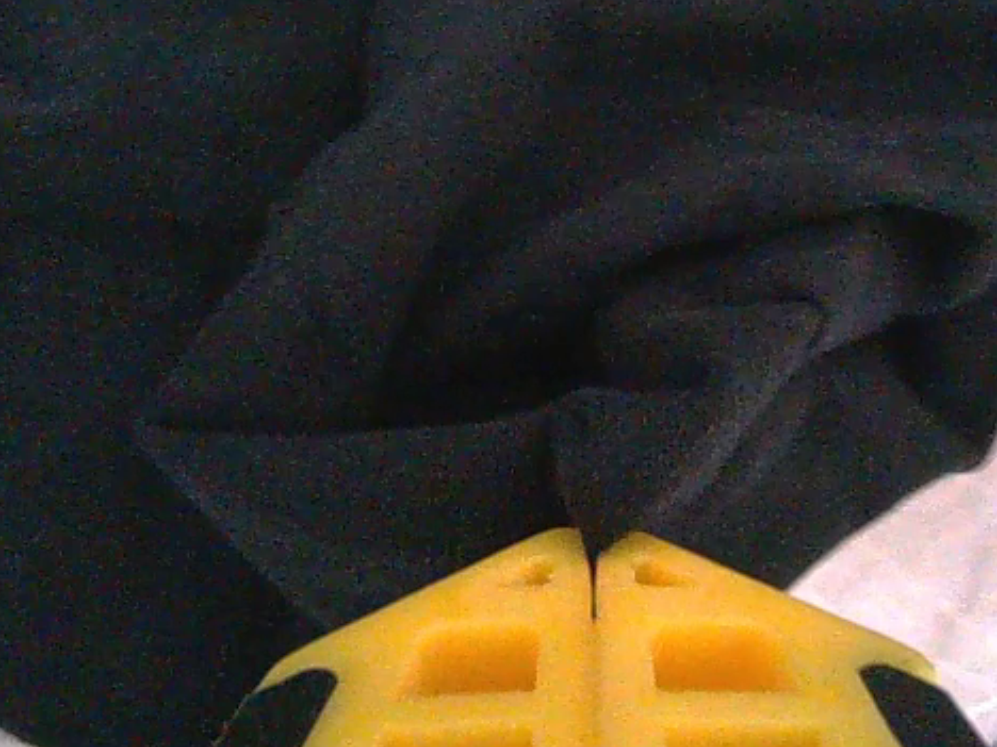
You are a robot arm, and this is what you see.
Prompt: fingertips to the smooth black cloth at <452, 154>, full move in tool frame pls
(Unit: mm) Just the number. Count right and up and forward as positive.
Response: (-21, 33, 49)

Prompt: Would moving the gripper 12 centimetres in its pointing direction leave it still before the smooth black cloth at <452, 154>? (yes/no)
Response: No

